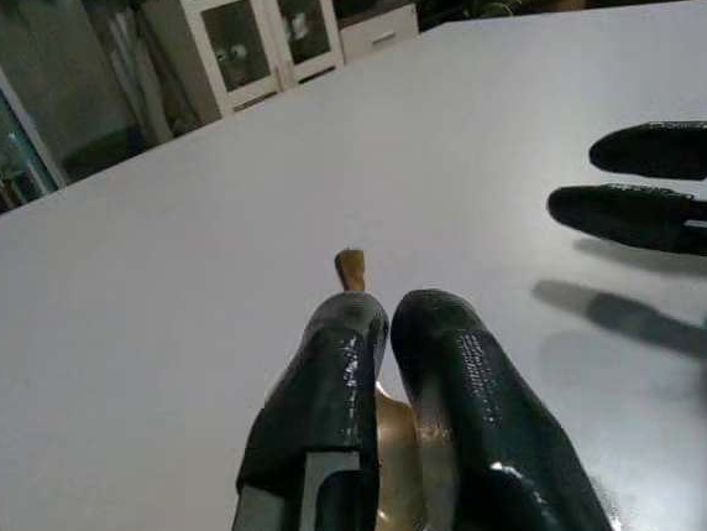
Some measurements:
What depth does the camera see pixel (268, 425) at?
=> 6.5 cm
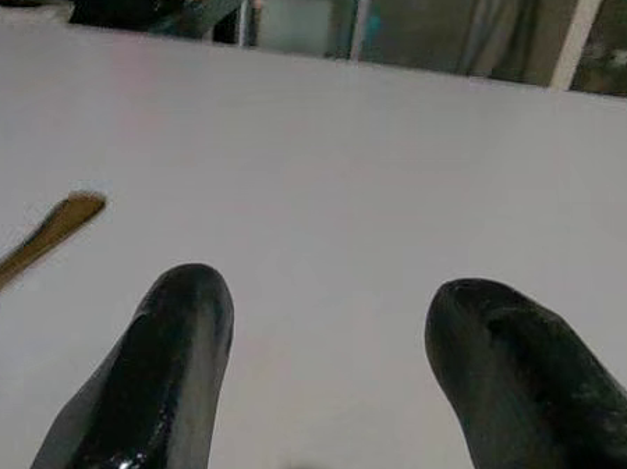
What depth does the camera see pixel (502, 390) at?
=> 7.5 cm
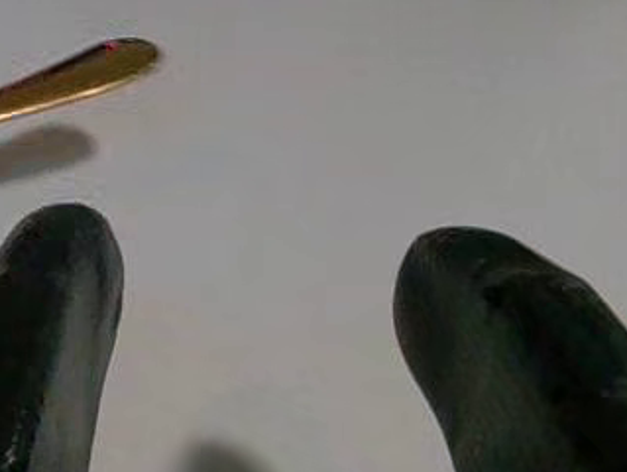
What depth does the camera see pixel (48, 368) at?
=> 6.4 cm
